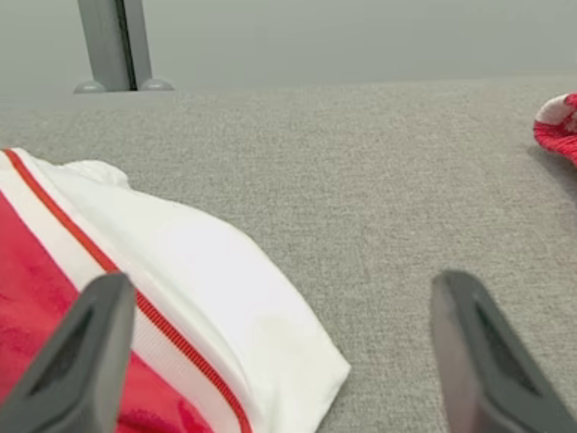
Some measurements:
<question>Estimate, in the real 3D scene, the distance from the spot at (84, 236) to the spot at (380, 60). Tell me briefly.</question>
<answer>Roughly 0.606 m.</answer>
<question>which of the spot at (312, 388) and the spot at (115, 338) does the camera see from farther away
Tell me briefly.</question>
<answer>It would be the spot at (312, 388).</answer>
<question>Work out how far the spot at (121, 226) is from the camera's viewpoint. Tell me briefly.</question>
<answer>The depth is 0.238 m.</answer>
<question>So how far is the spot at (109, 232) from the spot at (312, 388)? Tell me briefly.</question>
<answer>Somewhere around 0.078 m.</answer>
<question>The spot at (109, 232) and the spot at (467, 299): which is further from the camera? Tell me briefly.</question>
<answer>The spot at (109, 232), by depth.</answer>
<question>What's the depth to the spot at (380, 60)? Tell me briefly.</question>
<answer>Roughly 0.784 m from the viewpoint.</answer>
